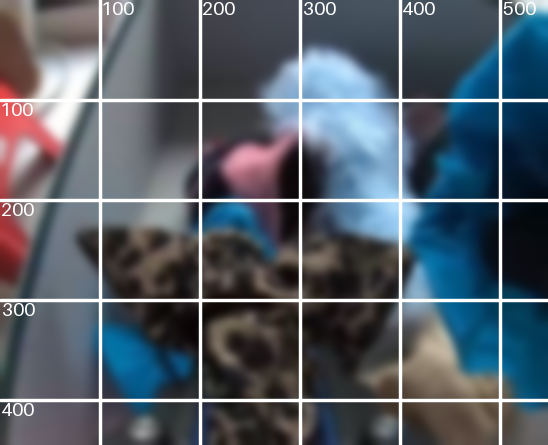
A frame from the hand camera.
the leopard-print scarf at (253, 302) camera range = 9.3 cm
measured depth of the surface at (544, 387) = 8.5 cm
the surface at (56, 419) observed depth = 12.2 cm
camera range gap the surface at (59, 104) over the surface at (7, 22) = 26.4 cm
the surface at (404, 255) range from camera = 11.8 cm
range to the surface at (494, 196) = 9.8 cm
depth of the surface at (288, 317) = 9.5 cm
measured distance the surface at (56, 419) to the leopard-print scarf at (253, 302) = 9.3 cm
